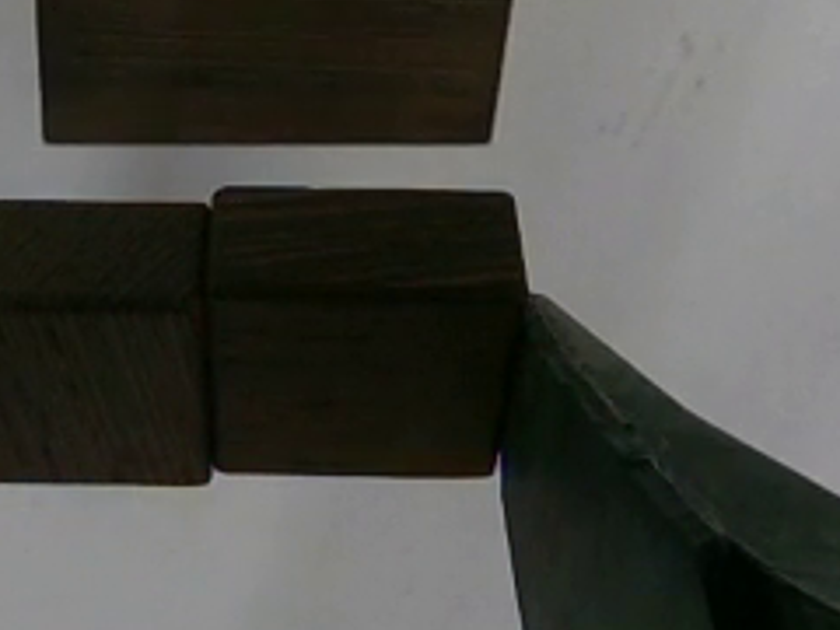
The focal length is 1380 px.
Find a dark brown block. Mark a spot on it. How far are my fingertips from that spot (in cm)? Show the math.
Where the fingertips would meet: at (213, 310), depth: about 14.9 cm
Dark brown block: at (50, 320), depth: about 13.2 cm
Forward = object depth - fingertip depth = 13.2 - 14.9 = -1.7 cm
Right of the fingertips: about -1.5 cm
Down from the fingertips: about -0.1 cm
Straight-line distance = sqrt(forward^2 + right^2 + down^2) = sqrt((-1.7)^2 + (-1.5)^2 + (-0.1)^2) = 2.3 cm
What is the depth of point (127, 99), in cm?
17.6
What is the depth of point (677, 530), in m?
0.082
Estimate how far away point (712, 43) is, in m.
0.265
